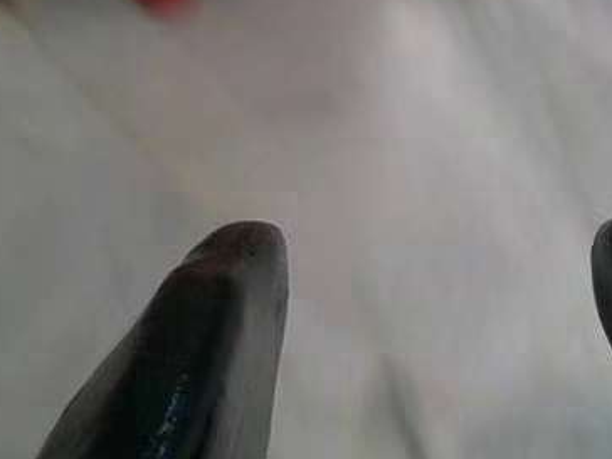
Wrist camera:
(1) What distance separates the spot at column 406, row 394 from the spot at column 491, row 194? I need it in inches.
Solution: Approximately 9 in.
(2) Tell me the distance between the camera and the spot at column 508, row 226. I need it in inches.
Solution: Approximately 29 in.
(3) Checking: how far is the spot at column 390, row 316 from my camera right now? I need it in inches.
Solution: Approximately 29 in.
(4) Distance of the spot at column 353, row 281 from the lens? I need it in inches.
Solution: Approximately 29 in.
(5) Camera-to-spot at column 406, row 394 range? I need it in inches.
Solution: Approximately 28 in.
